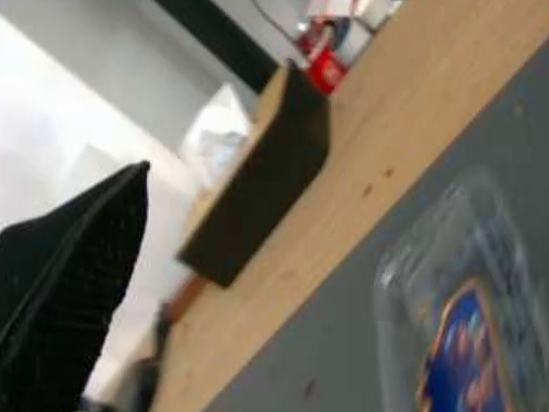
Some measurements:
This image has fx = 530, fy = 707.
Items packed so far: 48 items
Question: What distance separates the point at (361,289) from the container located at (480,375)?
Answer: Approximately 14.5 centimetres.

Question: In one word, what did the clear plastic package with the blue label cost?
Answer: Unknown

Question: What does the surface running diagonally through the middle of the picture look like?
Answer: A light wood-coloured surface

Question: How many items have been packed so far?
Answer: 48 items

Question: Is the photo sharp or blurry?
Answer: Somewhat blurry

